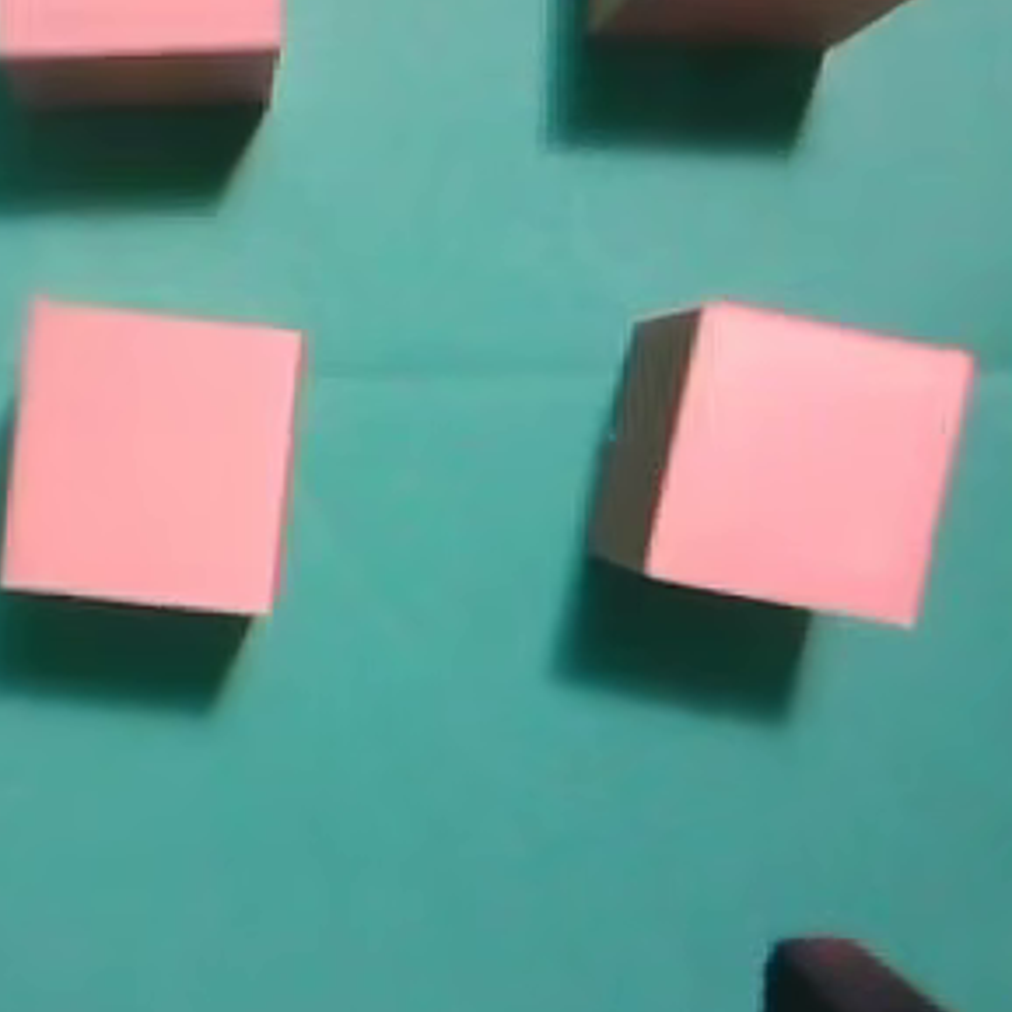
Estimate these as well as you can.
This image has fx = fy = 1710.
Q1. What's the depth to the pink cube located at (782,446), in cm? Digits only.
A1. 18.3

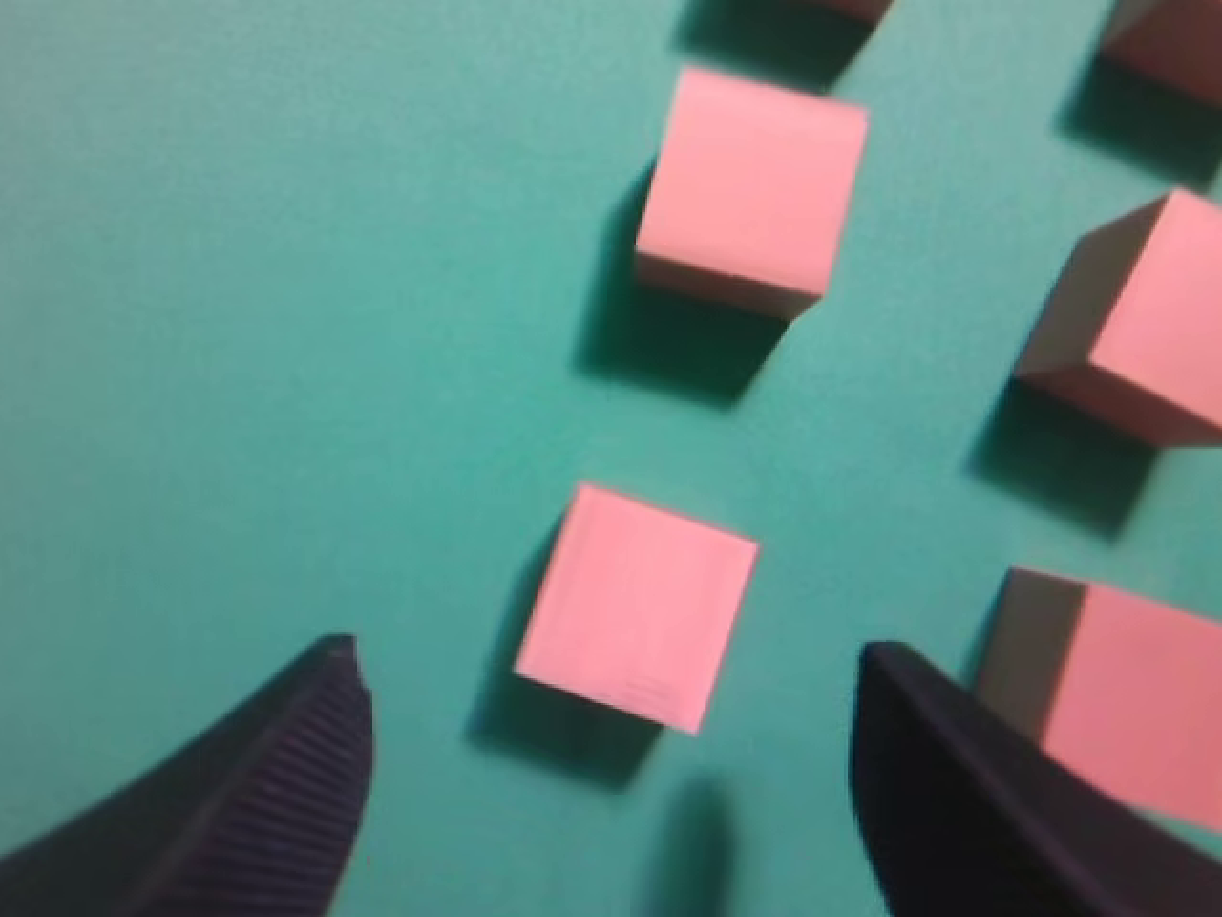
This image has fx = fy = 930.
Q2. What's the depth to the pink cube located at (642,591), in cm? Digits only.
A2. 15.1

